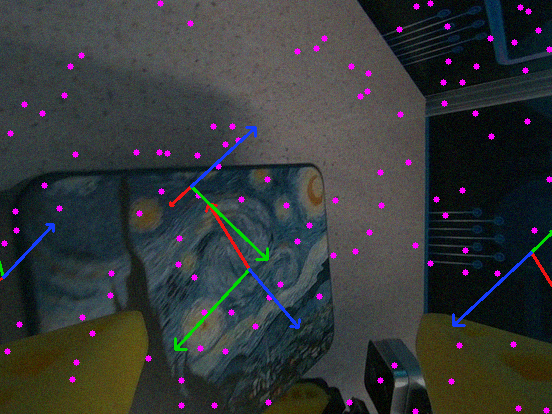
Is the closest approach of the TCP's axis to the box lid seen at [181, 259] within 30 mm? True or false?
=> False.
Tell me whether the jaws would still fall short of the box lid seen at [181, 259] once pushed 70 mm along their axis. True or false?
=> False.
